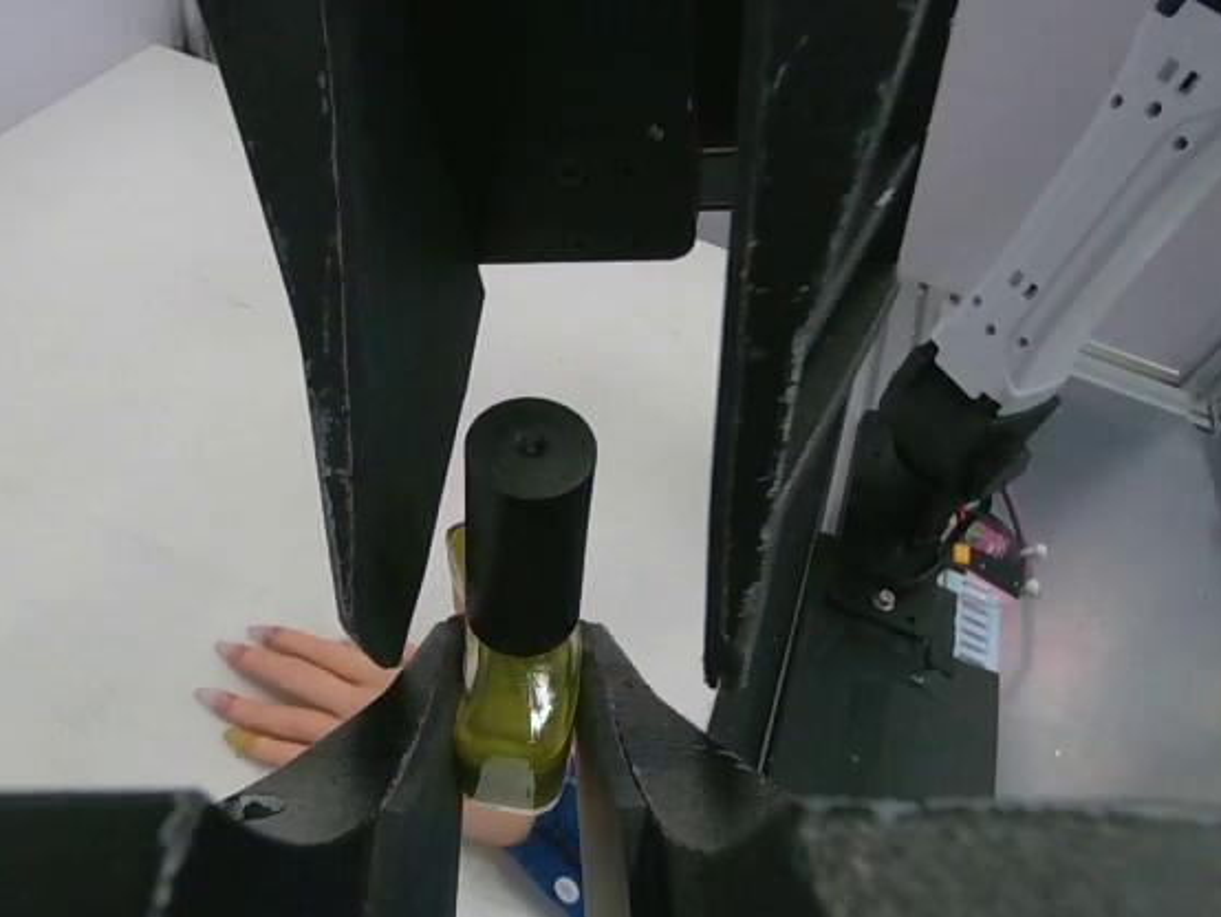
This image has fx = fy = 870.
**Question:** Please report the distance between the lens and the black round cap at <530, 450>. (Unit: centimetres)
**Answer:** 9.3

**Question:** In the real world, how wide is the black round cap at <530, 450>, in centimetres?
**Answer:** 1.4

